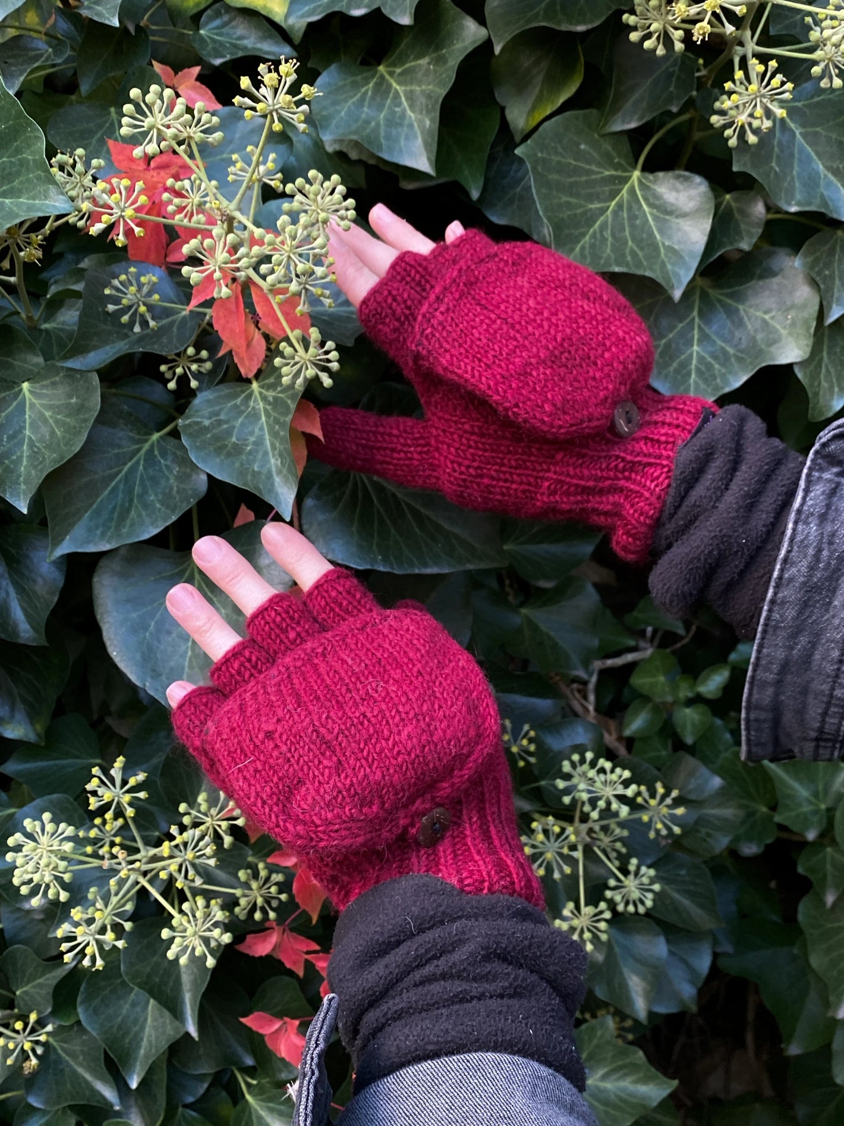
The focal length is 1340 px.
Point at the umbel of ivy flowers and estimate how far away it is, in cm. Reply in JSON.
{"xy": [217, 225], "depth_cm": 54.1}
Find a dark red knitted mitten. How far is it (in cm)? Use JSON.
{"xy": [517, 389], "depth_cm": 59.9}
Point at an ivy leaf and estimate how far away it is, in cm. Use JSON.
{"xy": [729, 323], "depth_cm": 69.5}
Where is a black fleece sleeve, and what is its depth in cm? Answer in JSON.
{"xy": [453, 979], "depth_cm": 54.9}
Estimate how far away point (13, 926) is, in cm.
71.4
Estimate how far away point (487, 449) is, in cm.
63.7
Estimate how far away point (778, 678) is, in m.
0.622
